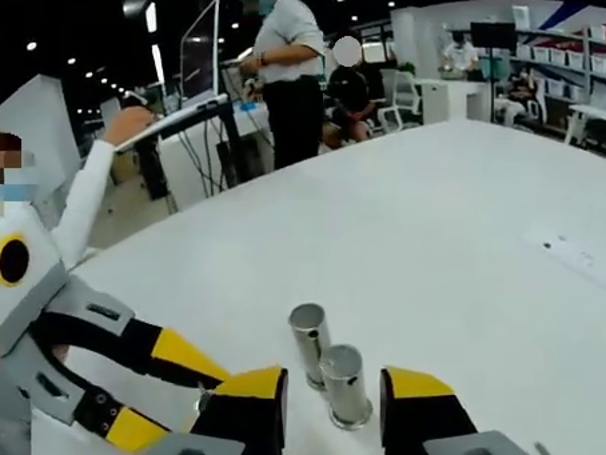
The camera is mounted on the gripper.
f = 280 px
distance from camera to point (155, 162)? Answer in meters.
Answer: 3.124 m, roughly.
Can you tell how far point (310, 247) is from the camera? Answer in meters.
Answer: Approximately 0.314 m.
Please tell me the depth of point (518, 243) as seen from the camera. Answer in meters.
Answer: Point (518, 243) sits about 0.243 m away.
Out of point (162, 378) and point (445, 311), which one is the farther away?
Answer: My answer is point (445, 311).
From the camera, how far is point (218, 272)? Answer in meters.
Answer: Somewhere near 0.305 m.
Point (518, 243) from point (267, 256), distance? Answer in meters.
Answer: About 0.283 m, straight-line.
